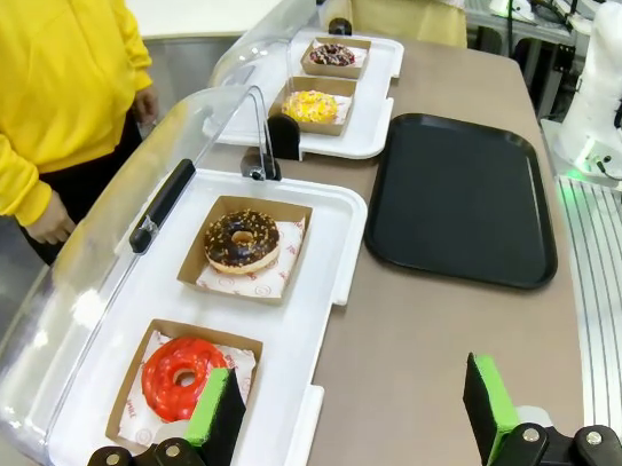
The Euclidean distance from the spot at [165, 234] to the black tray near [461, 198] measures 43 centimetres.
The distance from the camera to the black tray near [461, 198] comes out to 58 centimetres.
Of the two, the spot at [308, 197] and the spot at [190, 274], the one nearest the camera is the spot at [190, 274].
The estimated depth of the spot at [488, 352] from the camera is 43 centimetres.
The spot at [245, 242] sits 49 centimetres from the camera.
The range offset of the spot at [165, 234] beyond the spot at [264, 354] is 13 centimetres.
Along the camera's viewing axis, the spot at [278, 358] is 43 centimetres out.
